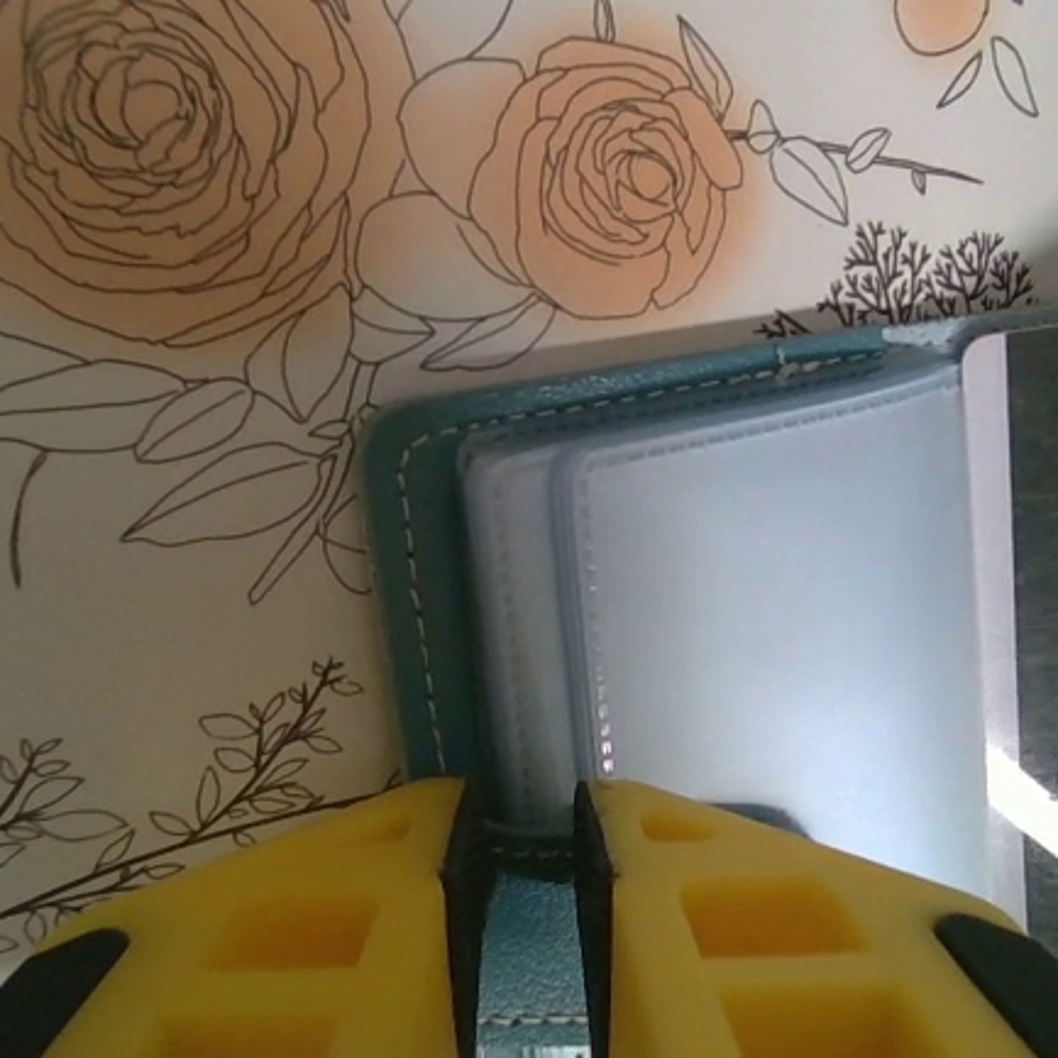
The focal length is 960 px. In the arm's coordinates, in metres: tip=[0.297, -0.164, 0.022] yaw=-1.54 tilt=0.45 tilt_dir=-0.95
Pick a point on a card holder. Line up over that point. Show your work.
Card holder: at (702, 594)
Where the gripper would land: (530, 818)
Offset right in the image ~ 0.020 m
Offset up in the image ~ 0.020 m
Image right, in the arm's axes = (cos(yaw), sin(yaw)) = (cos(-1.54), sin(-1.54)) = (0.031, -1.000)
Image up, in the arm's axes = (-sin(yaw), cos(yaw)) = (1.000, 0.031)
Move = offset right * image right + offset up * image up = 0.020 * (0.031, -1.000) + 0.020 * (1.000, 0.031) = (0.021, -0.019) m
Target = tip + move = (0.297, -0.164) + (0.021, -0.019) = (0.318, -0.183) m
Distance to move = sqrt(0.021**2 + (-0.019)**2) = 0.028 m
Lined up before the move (within 0.02 m)? 0.028 >= 0.02, so no
